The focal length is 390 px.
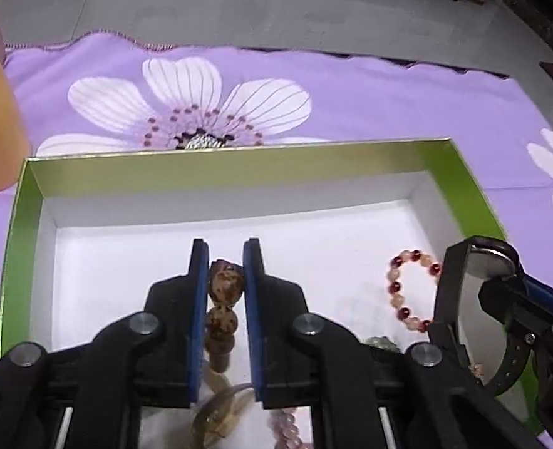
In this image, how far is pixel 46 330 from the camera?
0.184 metres

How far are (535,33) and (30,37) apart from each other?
2920 mm

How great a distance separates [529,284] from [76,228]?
26.2 cm

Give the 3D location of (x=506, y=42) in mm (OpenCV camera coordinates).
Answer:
(1344, -923, 1707)

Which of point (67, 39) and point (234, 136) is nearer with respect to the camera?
point (234, 136)

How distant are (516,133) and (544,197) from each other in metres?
0.099

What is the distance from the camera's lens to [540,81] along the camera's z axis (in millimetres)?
1550

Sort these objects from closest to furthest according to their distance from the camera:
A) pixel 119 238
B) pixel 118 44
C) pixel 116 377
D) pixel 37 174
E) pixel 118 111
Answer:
pixel 116 377, pixel 37 174, pixel 119 238, pixel 118 111, pixel 118 44

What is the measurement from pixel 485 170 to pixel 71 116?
0.400m

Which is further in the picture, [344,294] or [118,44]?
[118,44]

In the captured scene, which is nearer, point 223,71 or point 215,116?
point 215,116

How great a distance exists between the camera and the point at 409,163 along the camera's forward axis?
0.840ft

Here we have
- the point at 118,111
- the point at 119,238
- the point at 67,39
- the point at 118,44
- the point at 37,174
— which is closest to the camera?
the point at 37,174

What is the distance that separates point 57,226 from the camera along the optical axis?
0.222m

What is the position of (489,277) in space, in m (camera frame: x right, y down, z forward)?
(0.104, 0.030, 0.166)

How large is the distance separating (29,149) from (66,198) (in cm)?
9.1

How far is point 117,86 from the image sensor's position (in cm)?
30.9

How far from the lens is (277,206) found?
260mm

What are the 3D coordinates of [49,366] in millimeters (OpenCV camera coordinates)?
(-47, 33, 69)

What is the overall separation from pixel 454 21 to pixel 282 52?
1.800m

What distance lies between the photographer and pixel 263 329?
0.088m

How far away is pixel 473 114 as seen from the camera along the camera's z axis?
408 millimetres

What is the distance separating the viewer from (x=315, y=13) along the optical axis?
135.0cm
